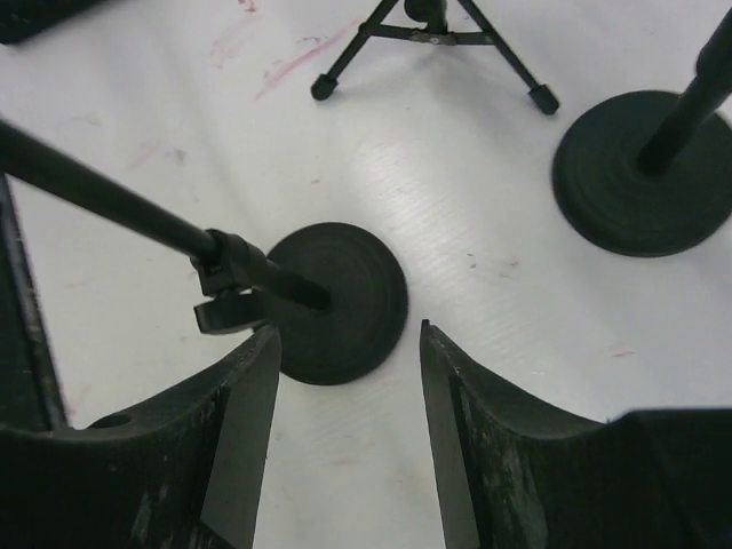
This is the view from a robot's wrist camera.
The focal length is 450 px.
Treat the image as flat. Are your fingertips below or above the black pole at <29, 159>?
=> below
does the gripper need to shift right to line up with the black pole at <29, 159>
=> no
